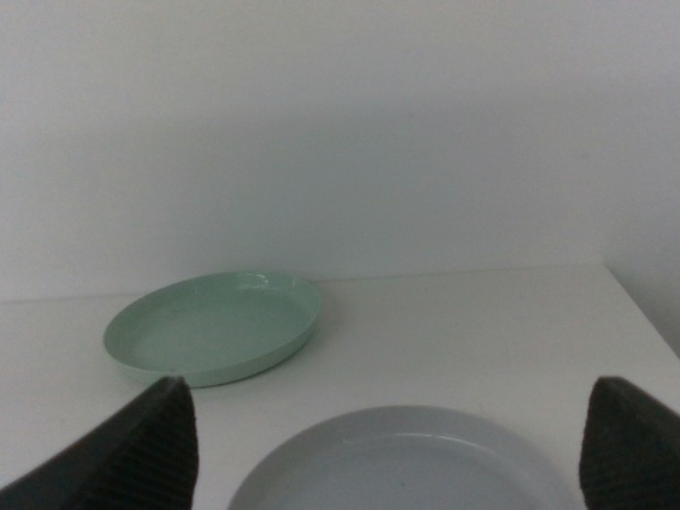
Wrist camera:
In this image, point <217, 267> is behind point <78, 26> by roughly 88 mm.
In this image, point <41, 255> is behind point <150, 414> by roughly 555 mm.
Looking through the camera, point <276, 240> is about 642 mm away.
